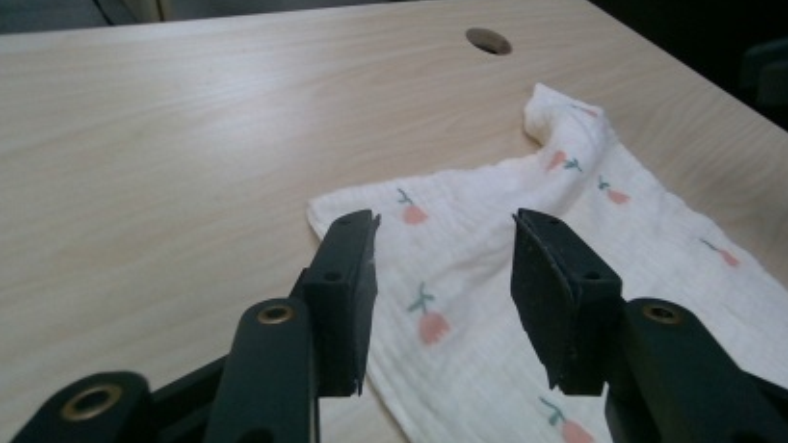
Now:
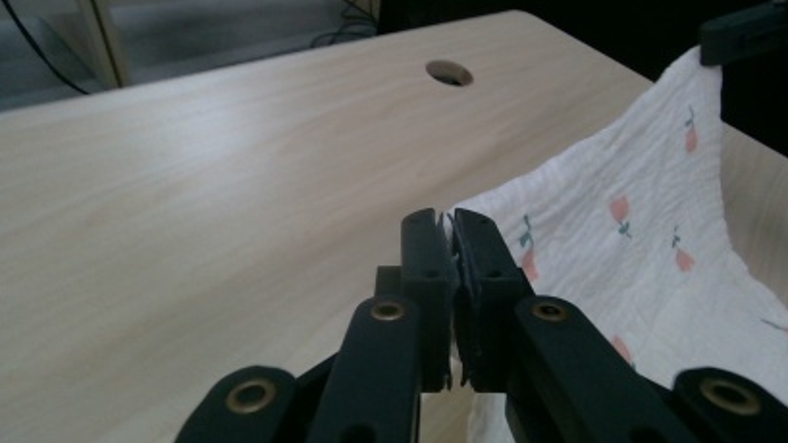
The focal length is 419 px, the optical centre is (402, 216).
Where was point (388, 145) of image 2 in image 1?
[420, 100]
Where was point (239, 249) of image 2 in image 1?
[271, 174]
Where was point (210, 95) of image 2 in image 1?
[256, 35]
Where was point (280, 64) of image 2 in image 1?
[324, 15]
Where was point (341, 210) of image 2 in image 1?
[370, 152]
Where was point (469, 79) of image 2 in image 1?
[507, 49]
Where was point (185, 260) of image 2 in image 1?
[221, 177]
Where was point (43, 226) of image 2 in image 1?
[97, 132]
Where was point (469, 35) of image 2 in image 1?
[512, 8]
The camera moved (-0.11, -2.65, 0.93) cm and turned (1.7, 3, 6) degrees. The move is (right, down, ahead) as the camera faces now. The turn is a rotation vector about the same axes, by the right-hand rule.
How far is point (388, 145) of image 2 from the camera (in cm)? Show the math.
In image 1: (420, 100)
Lens distortion: small
With the camera's turn undone = (420, 100) rotated by (-1.7, -3, -6) degrees = (387, 113)
Disparity in y = 113 - 145 = -32 px
Pixels from centre = 113 - 216 = -103 px
Depth = (focal length * move down - pixels from centre * move ahead) / disparity = (419 * (-2.65) - (-103) * 0.93) / (-32) = (-1110.35 - (-95.79)) / (-32) = -1014.56 / (-32) = 31.7 cm
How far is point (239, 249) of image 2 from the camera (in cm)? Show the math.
In image 1: (271, 174)
Lens distortion: small
With the camera's turn undone = (271, 174) rotated by (-1.7, -3, -6) degrees = (244, 201)
Disparity in y = 201 - 249 = -48 px
Pixels from centre = 201 - 216 = -15 px
Depth = (focal length * move down - pixels from centre * move ahead) / disparity = (419 * (-2.65) - (-15) * 0.93) / (-48) = (-1110.35 - (-13.95)) / (-48) = -1096.4 / (-48) = 22.8 cm
